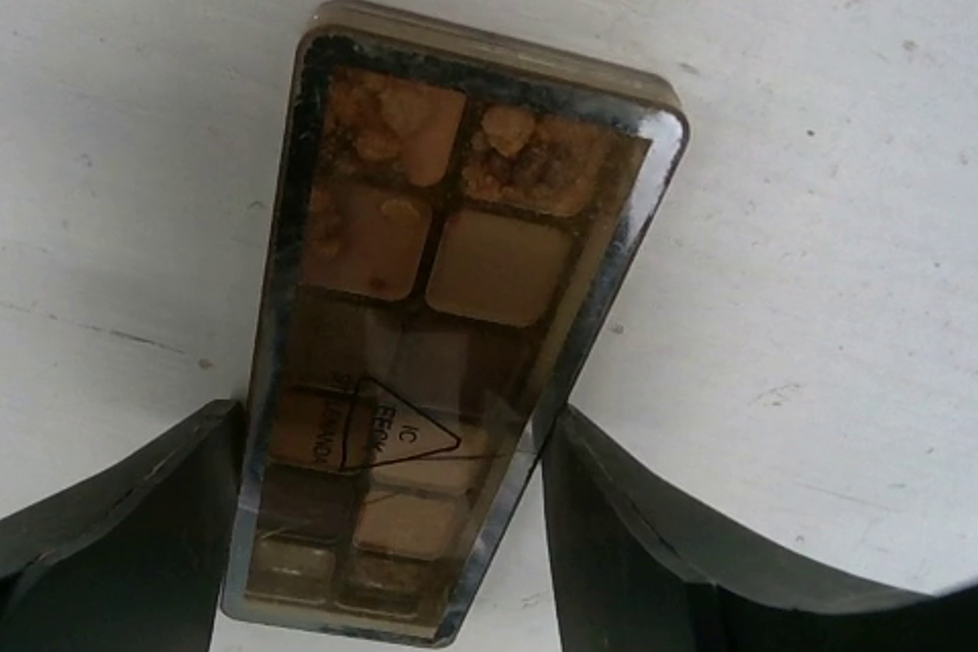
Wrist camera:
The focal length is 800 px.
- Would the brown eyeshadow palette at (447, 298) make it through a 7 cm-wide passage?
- Yes.
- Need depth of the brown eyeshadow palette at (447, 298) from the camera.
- About 12.0 cm.
